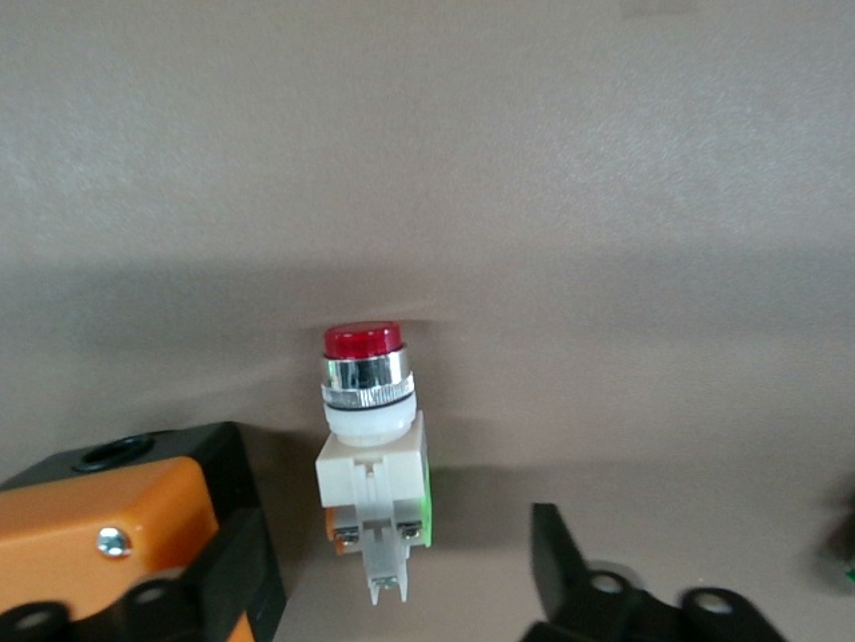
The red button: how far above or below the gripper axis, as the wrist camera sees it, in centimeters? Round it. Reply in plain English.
Estimate: 6 centimetres up.
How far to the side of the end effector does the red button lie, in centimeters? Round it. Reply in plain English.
Maybe 1 centimetre to the left.
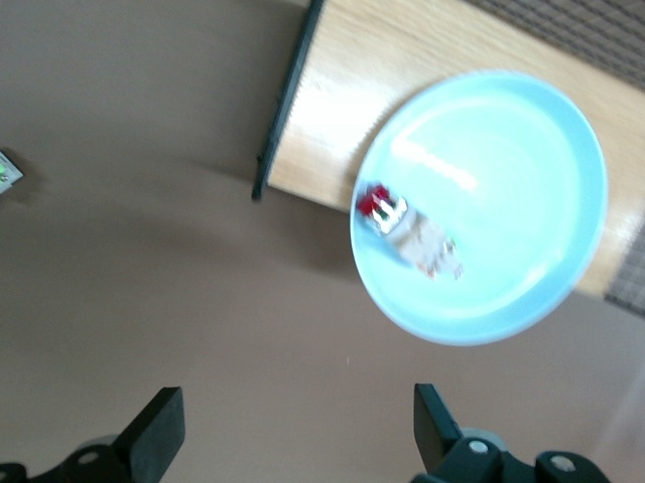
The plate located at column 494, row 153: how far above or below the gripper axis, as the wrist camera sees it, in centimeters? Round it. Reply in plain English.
Estimate: 12 centimetres up.
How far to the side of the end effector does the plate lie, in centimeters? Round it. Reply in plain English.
Maybe 13 centimetres to the right.
